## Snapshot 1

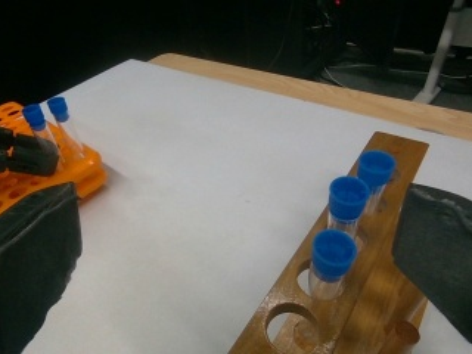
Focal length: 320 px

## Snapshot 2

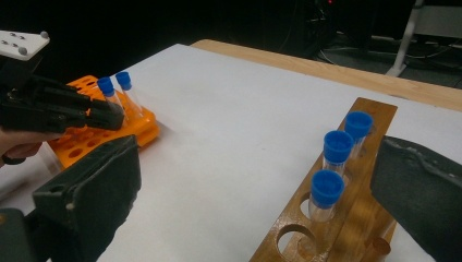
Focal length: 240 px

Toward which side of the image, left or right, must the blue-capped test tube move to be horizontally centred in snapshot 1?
right
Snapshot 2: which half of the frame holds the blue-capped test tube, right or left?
left
